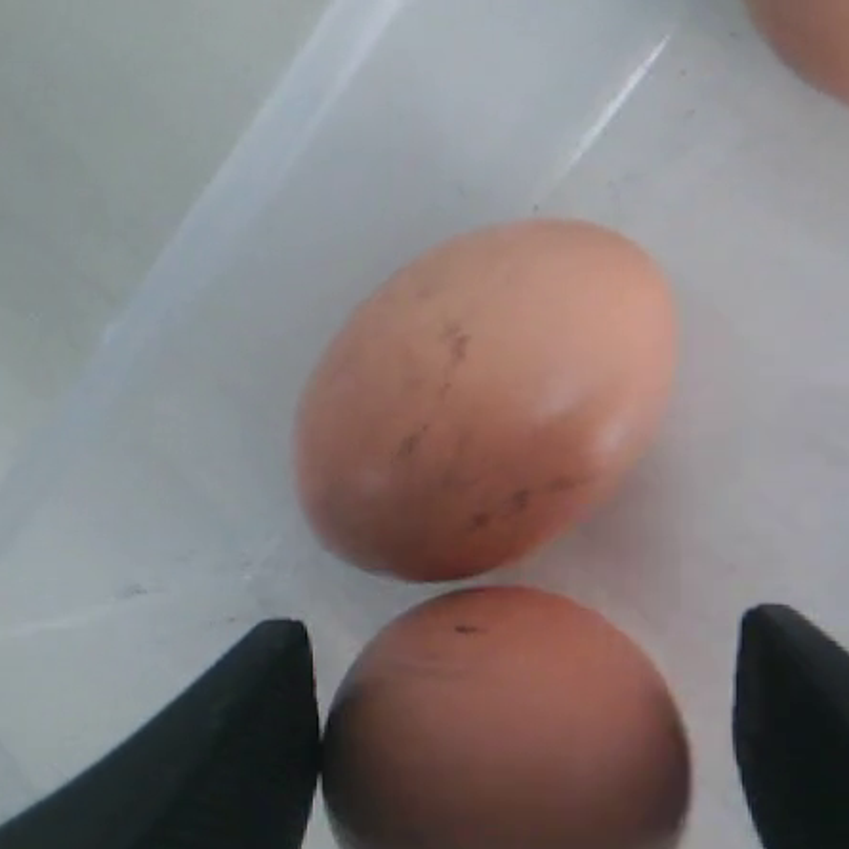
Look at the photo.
Question: to reach the brown egg at <487, 395> the gripper should move how much each direction in its frame
A: left 0 cm, up 4 cm, forward 0 cm
B: left 0 cm, down 4 cm, forward 0 cm
Answer: A

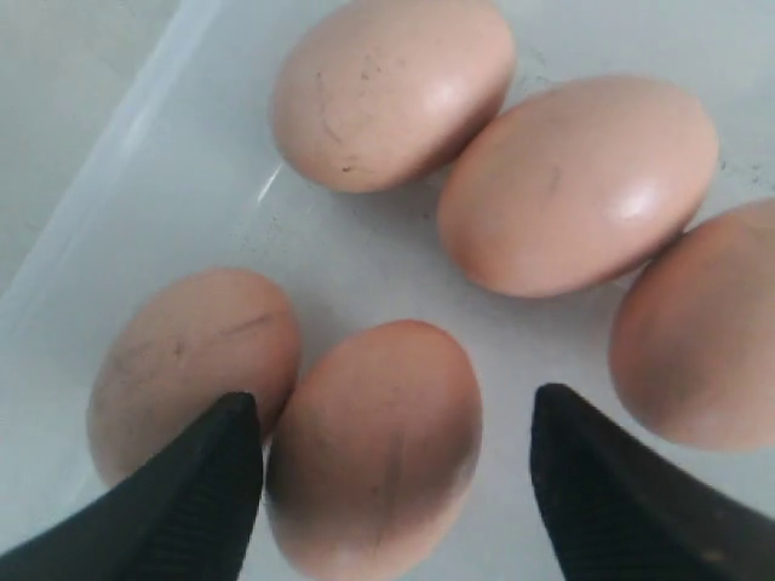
Question: to reach the brown egg at <593, 172> the gripper should move how much each direction in its frame
A: left 4 cm, up 5 cm, forward 1 cm
B: left 4 cm, down 5 cm, forward 1 cm
C: right 4 cm, up 5 cm, forward 1 cm
D: right 4 cm, down 5 cm, forward 1 cm
Answer: C

